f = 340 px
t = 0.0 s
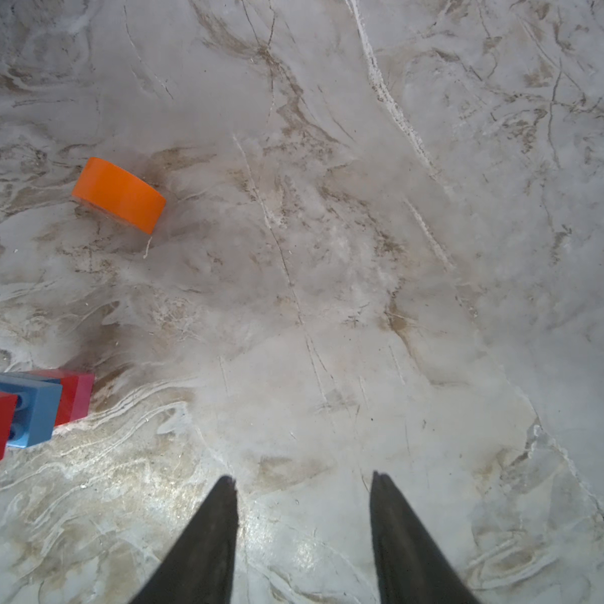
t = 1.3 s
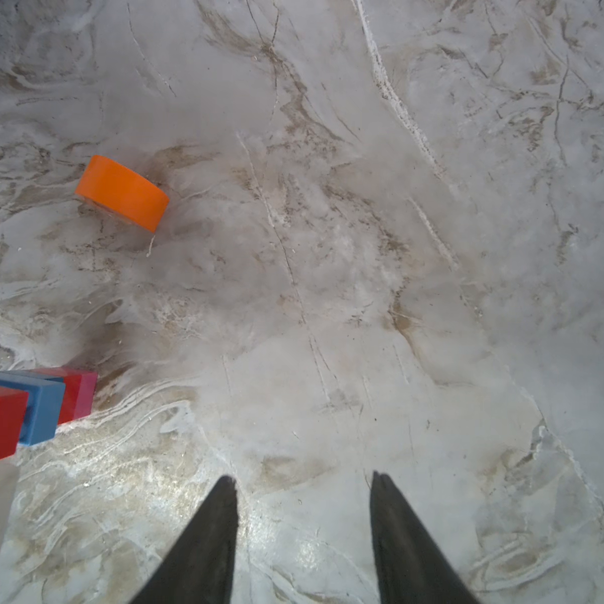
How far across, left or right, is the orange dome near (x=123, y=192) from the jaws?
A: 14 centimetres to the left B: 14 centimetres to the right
A: 14 centimetres to the left
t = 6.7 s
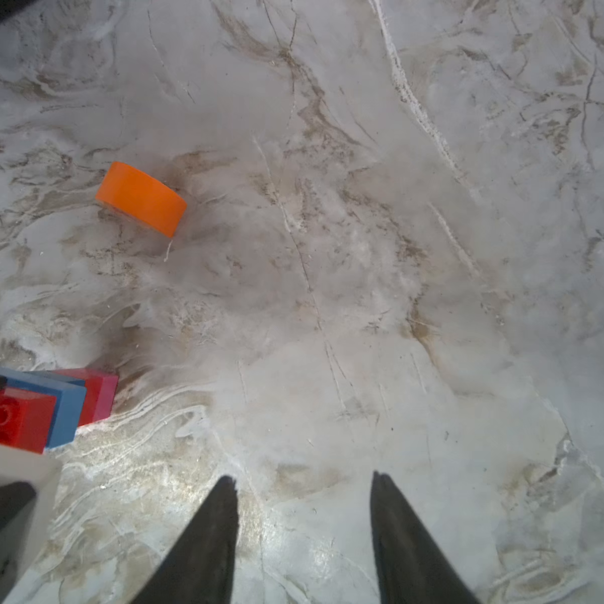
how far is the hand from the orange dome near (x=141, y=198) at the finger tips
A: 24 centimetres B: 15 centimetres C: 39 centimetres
A: 24 centimetres
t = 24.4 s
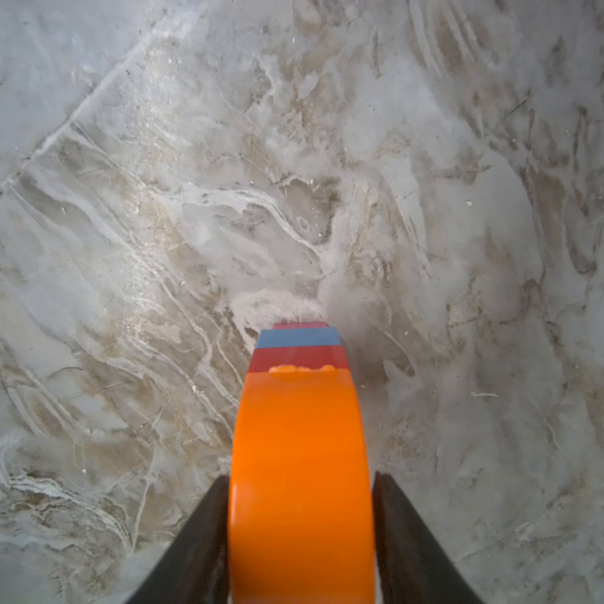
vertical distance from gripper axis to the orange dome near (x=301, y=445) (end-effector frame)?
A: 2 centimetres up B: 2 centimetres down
A: 2 centimetres up
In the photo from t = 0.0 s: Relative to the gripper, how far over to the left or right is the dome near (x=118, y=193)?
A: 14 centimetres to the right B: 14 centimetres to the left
B: 14 centimetres to the left
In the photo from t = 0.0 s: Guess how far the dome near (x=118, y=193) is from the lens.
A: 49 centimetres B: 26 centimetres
B: 26 centimetres
